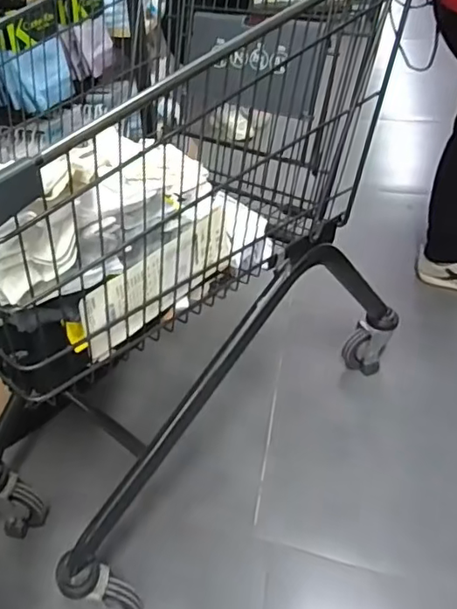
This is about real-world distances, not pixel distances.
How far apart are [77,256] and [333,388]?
896 mm

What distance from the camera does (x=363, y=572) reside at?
1047 mm

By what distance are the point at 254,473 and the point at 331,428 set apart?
0.589 feet

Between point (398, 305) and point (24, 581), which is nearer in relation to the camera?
point (24, 581)

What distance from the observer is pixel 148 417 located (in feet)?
4.018

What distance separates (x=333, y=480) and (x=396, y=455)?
0.398ft

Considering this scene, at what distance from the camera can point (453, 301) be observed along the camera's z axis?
158.4cm

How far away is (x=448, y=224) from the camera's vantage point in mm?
1543

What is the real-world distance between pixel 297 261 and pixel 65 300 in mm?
450

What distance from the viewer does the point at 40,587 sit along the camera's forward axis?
98.3 centimetres

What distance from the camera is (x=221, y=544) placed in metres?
1.084

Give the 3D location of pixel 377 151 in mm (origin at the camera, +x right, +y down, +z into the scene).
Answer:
(425, -457, 1637)

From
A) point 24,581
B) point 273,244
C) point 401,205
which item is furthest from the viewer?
point 401,205

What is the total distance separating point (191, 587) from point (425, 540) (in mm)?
383

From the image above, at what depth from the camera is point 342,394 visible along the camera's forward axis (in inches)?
51.03

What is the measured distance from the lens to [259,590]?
1.027 m

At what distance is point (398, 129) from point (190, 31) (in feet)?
2.556

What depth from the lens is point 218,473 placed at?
1185mm

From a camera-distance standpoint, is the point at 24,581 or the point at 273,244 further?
the point at 24,581

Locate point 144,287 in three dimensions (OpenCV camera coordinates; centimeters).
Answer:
(-9.7, -2.4, 62.6)

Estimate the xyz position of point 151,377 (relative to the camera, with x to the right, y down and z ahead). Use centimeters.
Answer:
(-17.4, 14.5, 123.5)

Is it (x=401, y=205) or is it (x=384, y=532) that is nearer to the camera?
(x=384, y=532)

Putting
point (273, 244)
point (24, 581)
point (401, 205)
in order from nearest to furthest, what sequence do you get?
point (273, 244), point (24, 581), point (401, 205)
